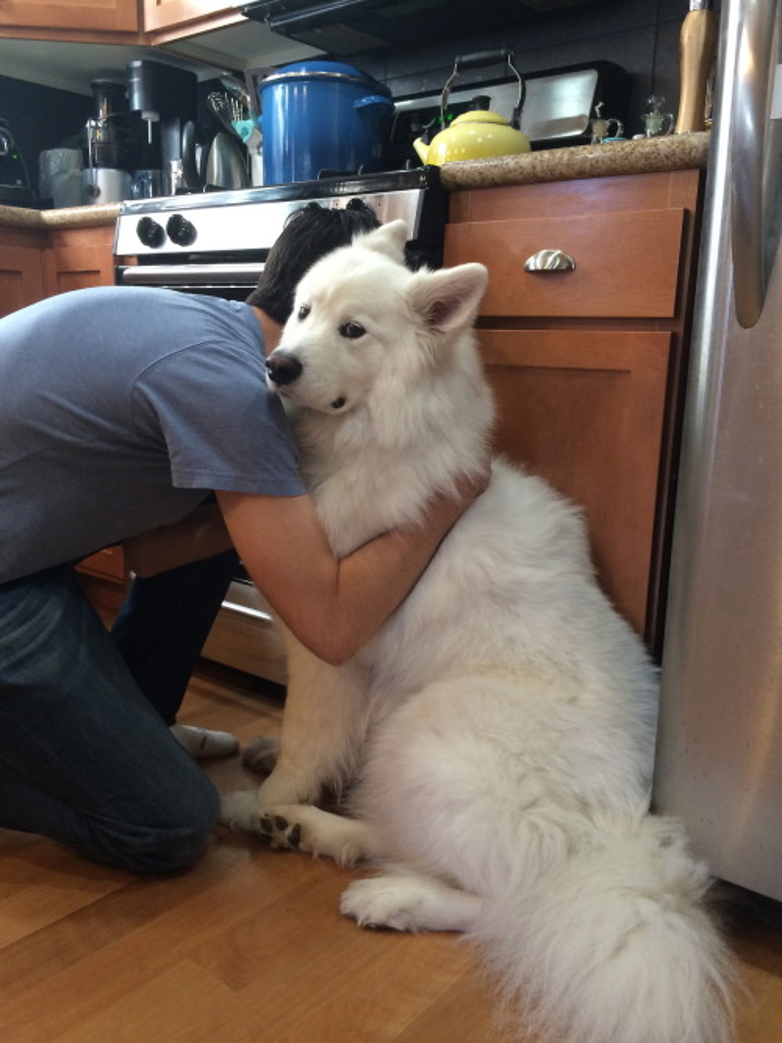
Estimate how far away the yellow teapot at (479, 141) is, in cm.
203.3
